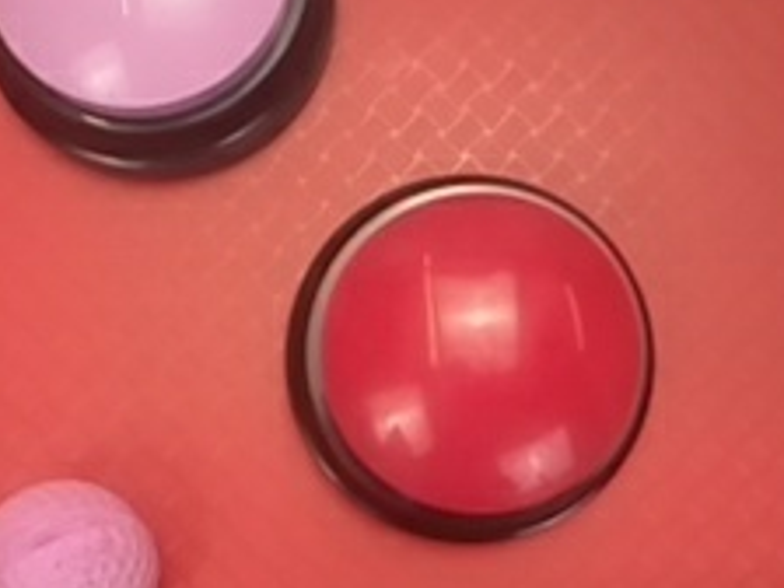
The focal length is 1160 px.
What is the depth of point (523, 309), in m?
0.25
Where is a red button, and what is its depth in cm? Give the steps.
Location: (477, 348)
Edges: (347, 233), (599, 486)
Size in the image = sqrt((599 - 347)**2 + (486 - 233)**2) = 357 px
Actual size ~ 7.9 cm
Depth = focal length * actual size / size in the image = 1160 * 7.9 / 357 = 25.7 cm
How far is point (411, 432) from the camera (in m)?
0.25
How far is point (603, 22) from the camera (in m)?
0.29
